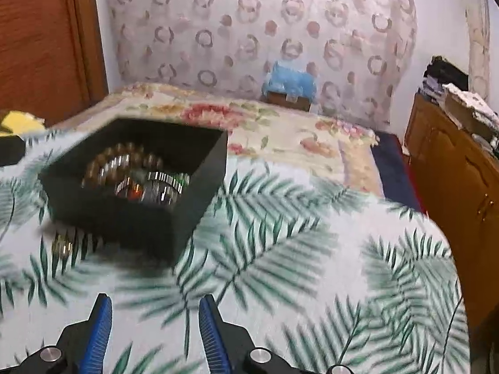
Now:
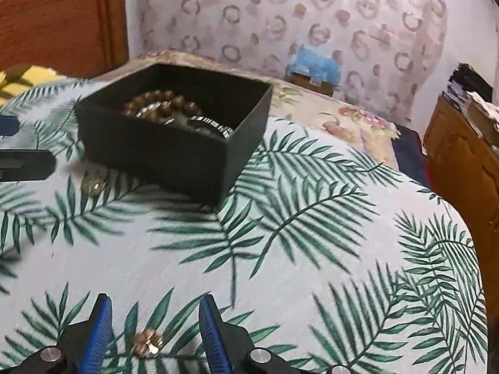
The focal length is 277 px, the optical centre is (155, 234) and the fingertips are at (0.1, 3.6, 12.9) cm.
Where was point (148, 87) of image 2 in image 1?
[111, 142]
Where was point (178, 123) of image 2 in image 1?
[137, 180]
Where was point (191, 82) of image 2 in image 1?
[150, 134]
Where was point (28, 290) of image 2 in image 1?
[11, 347]
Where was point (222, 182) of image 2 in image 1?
[174, 242]
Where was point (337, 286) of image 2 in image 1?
[292, 328]
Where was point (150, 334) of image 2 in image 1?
out of view
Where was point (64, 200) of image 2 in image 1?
[37, 263]
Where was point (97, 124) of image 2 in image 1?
[61, 192]
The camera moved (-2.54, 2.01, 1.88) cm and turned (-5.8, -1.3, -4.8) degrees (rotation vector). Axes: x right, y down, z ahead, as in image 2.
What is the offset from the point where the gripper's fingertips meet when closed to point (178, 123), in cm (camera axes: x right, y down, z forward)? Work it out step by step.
In image 1: (137, 180)
Lens distortion: too large to triangulate
Depth by eye ≈ 22.8 cm
Right of the camera ≈ 2.1 cm
Down from the camera ≈ -9.7 cm
From the fingertips = (right, down, depth) − fingertips = (2.1, -9.7, 22.8) − (0.1, 3.6, 12.9) = (2.0, -13.3, 9.9) cm
Would the fingertips close on that exact spot? no
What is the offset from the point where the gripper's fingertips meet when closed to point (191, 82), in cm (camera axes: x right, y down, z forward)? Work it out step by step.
In image 1: (150, 134)
Lens distortion: too large to triangulate
Depth by eye ≈ 24.9 cm
Right of the camera ≈ 3.7 cm
Down from the camera ≈ -15.4 cm
From the fingertips = (right, down, depth) − fingertips = (3.7, -15.4, 24.9) − (0.1, 3.6, 12.9) = (3.6, -19.0, 12.0) cm
Would the fingertips close on that exact spot? no
